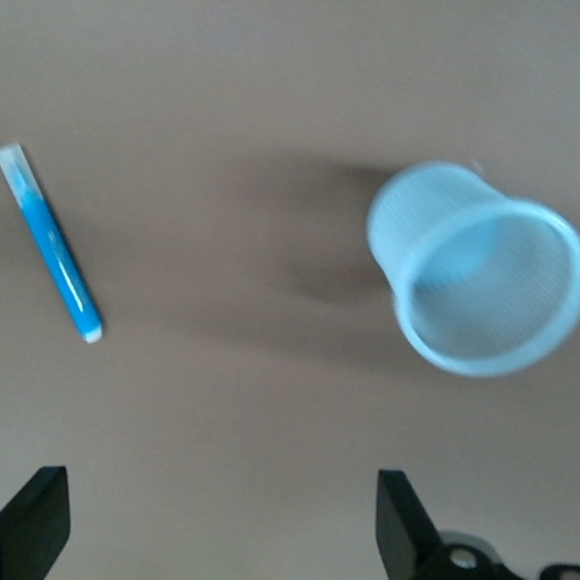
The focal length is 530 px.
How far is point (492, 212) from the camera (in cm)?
23.9
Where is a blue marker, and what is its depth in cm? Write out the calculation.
Position in the image: (11, 157)
Opposite edges: (5, 146), (97, 341)
Span in pixels = √((97 - 5)² + (341 - 146)²) = 216 px
Real span ≈ 13.7 cm
Distance from the camera = focal length × real span / span in pixels = 530 × 13.7 / 216 = 33.6 cm
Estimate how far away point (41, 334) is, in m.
0.368
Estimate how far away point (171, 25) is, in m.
0.287
